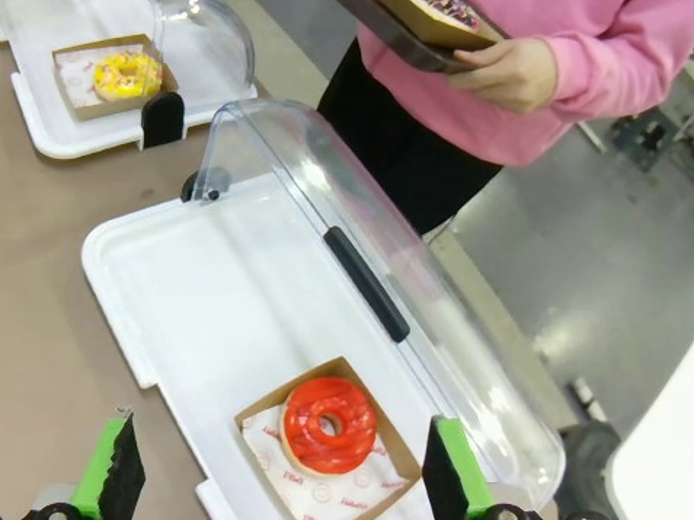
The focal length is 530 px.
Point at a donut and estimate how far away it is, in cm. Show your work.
Position in the image: (326, 399)
Edges: (328, 377), (328, 474)
Size in the image = 474 - 377 = 97 px
Actual size ≈ 8.9 cm
Depth = focal length * actual size / size in the image = 530 * 8.9 / 97 = 48.6 cm
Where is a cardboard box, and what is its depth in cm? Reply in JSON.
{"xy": [408, 468], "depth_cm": 47.4}
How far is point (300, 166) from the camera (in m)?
0.416
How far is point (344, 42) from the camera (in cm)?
246.1
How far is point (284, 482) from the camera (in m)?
0.457
